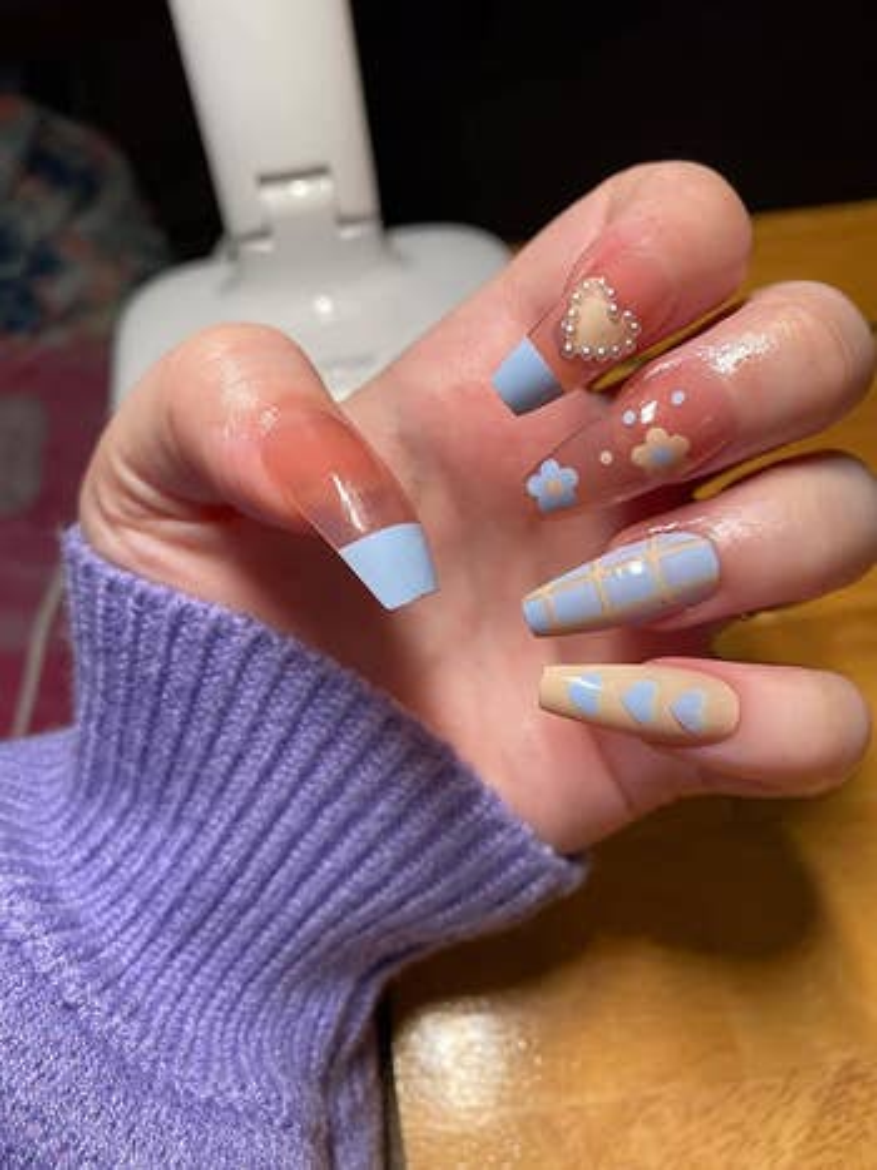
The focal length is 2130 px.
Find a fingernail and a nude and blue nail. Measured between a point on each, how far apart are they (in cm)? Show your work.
Fingernail: pixel (349, 499), depth ≈ 22.9 cm
Nude and blue nail: pixel (627, 585), depth ≈ 23.4 cm
Gap across the image ≈ 3.2 cm
Depth gap = 23.4 - 22.9 = 0.5 cm
Distance = √(gap across the image² + depth gap²) = √(3.2² + 0.5²) = 3.2 cm
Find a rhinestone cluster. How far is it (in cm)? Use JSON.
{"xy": [610, 314], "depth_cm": 23.2}
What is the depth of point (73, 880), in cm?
27.8
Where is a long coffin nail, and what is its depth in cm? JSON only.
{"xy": [640, 442], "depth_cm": 23.4}
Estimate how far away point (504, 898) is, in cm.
27.3
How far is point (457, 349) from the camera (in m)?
0.264
